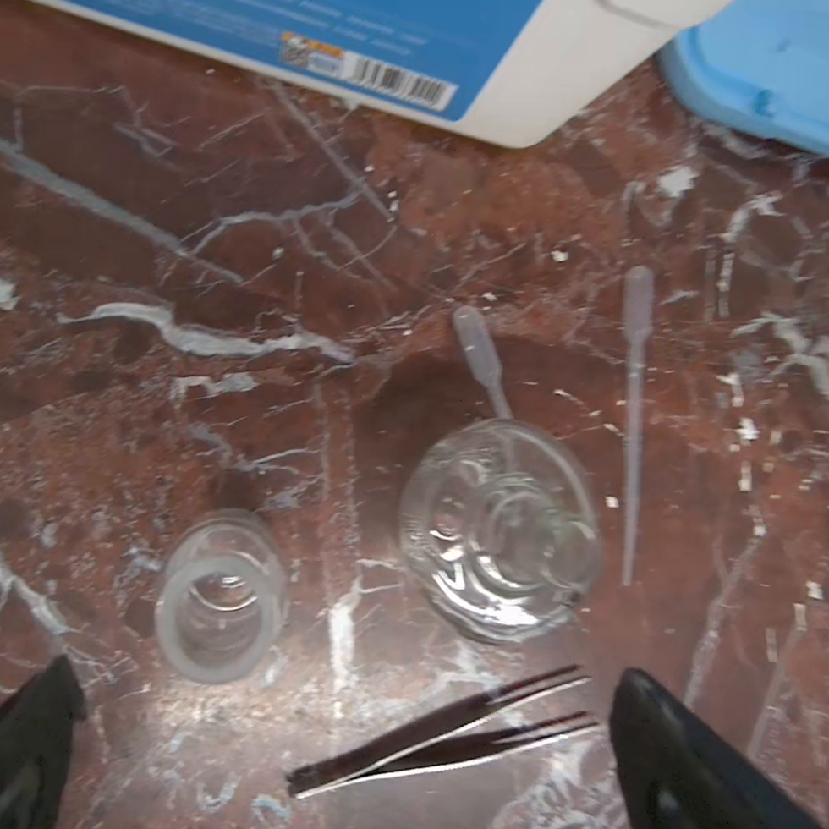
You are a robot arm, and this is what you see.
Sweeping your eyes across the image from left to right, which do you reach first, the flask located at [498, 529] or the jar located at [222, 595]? the jar
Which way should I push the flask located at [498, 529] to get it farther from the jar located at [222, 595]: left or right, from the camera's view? right
